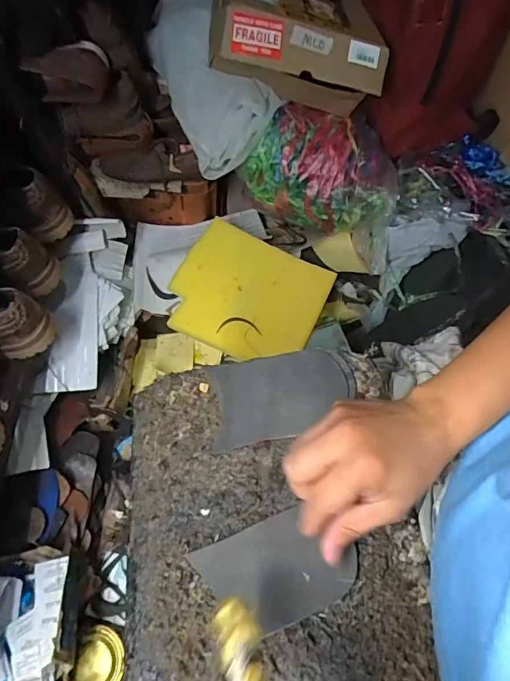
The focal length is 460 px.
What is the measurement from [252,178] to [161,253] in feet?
0.829

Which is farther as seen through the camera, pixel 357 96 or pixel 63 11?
pixel 357 96

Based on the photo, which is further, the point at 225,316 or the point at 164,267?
the point at 164,267

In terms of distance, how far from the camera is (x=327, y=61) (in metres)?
0.666

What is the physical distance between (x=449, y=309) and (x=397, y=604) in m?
0.639

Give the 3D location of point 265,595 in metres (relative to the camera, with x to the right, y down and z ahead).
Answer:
(0.008, 0.197, 0.359)

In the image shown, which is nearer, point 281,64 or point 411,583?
point 411,583

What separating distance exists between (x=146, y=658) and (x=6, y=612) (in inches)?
17.30

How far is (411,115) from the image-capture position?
2.620 feet

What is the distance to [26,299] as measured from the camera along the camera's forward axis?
642 millimetres

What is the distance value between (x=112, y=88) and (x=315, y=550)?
2.332ft

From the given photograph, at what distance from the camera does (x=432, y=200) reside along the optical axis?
2.702 feet

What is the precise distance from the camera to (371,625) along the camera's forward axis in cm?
33.9

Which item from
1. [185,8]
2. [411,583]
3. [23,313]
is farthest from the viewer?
[185,8]

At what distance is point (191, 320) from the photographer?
32.45 inches

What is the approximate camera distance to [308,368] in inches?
16.62

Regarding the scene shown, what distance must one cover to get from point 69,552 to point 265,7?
89.0cm

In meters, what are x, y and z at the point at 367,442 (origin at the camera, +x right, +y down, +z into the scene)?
(0.075, 0.068, 0.306)

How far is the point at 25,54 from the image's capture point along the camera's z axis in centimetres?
63.1

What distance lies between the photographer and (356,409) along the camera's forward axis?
338 millimetres

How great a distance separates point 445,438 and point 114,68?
0.728 m

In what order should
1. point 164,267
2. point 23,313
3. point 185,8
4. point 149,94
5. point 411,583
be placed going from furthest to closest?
1. point 164,267
2. point 149,94
3. point 185,8
4. point 23,313
5. point 411,583

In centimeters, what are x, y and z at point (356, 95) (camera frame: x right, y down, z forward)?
(16.6, -40.3, 73.4)
